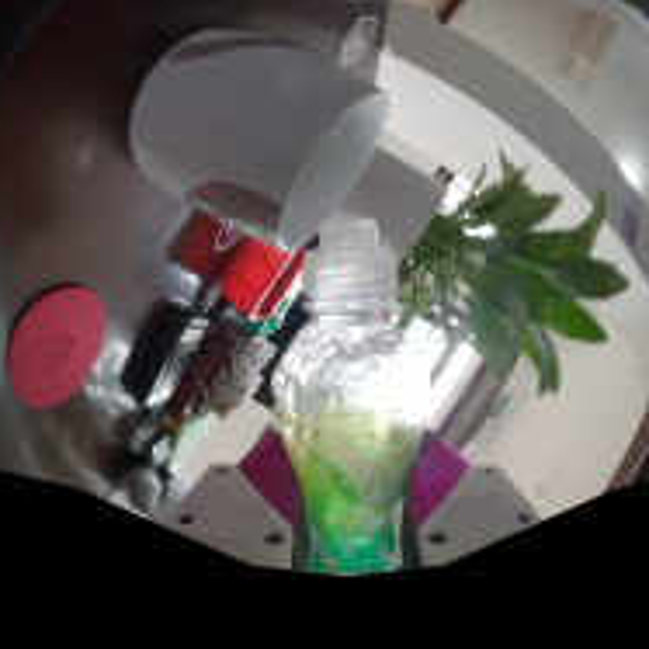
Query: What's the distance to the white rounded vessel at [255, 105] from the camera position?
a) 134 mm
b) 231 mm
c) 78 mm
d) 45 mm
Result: c
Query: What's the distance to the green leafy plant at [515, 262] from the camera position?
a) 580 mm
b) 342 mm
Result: b
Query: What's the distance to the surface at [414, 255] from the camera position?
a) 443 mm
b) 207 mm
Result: a
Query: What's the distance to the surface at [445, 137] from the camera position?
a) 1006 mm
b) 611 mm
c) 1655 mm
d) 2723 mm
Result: a
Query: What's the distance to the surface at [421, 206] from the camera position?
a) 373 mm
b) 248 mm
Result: a
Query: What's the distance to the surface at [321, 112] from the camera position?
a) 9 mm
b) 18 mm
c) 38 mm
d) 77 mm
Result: d
